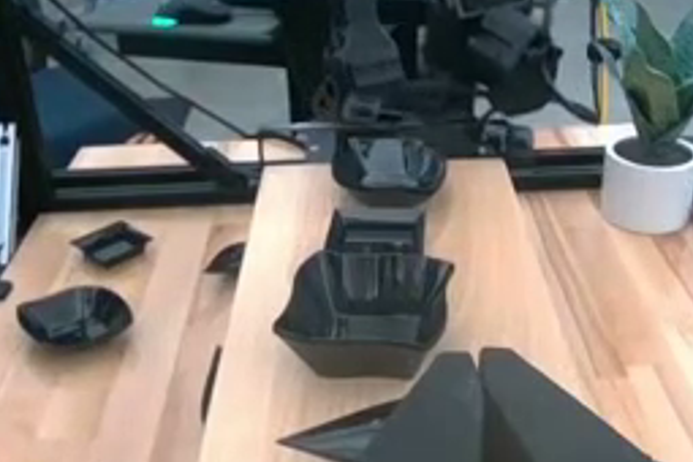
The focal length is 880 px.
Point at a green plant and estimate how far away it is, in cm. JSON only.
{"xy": [669, 72], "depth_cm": 82.5}
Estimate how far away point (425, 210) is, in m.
0.640
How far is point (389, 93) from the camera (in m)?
0.843
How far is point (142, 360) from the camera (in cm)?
73.6
